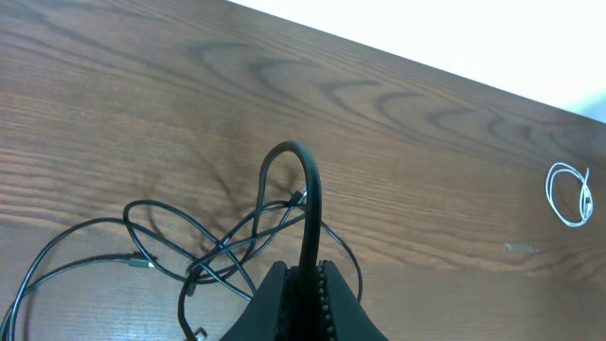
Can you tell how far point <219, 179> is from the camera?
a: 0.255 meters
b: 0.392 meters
b
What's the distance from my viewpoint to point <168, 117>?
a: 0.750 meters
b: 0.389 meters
b
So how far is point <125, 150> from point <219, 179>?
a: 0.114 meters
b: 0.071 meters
a
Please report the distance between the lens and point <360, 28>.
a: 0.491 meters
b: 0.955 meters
a
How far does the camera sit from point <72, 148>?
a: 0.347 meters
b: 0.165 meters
a
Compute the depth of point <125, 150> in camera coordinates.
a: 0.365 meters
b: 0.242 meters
a
